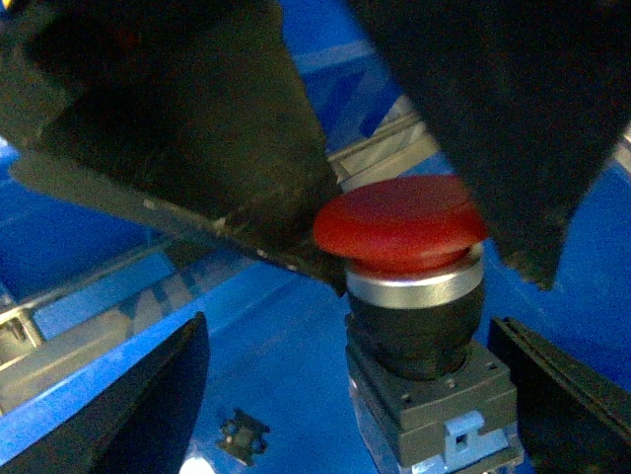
The z-distance from the camera to the surface at (368, 260) is 7.0cm.
In this image, the depth of the red button at (405, 221) is roughly 6.4cm.
The depth of the surface at (439, 420) is 7.6cm.
As far as I can tell, the surface at (112, 434) is 6.2cm from the camera.
Checking the surface at (494, 444) against the surface at (418, 241), the one with less depth is the surface at (418, 241).
The depth of the surface at (22, 433) is 13.6cm.
The estimated distance from the surface at (494, 444) to the red button at (405, 221) is 5.6cm.
